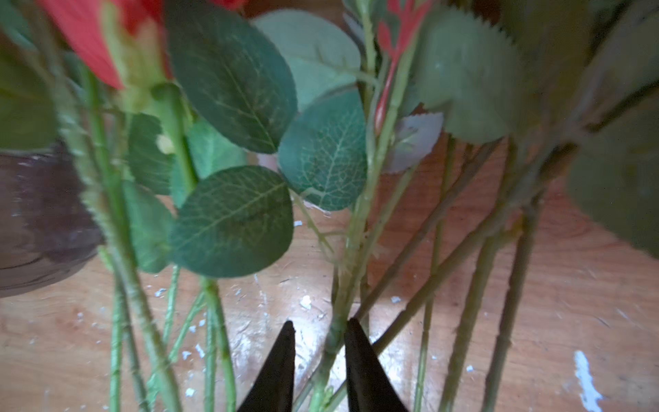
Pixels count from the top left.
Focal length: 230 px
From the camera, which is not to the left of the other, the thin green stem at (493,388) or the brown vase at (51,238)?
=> The thin green stem
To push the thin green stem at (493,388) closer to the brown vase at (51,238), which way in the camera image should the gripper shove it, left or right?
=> Left
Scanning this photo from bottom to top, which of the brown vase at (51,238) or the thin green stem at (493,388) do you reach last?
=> The brown vase
